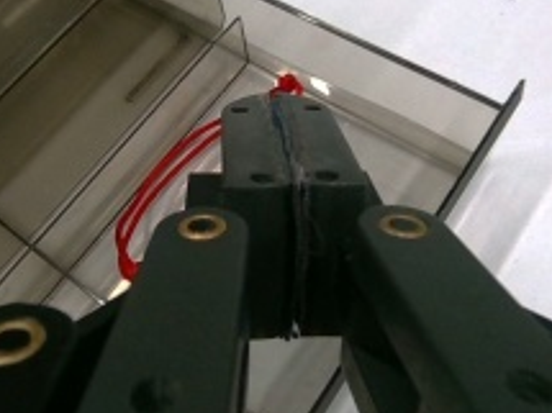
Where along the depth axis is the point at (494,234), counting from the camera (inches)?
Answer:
5.0in
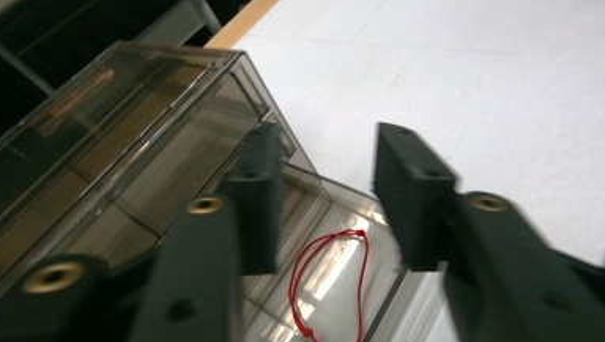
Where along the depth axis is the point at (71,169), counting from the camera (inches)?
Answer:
8.6in
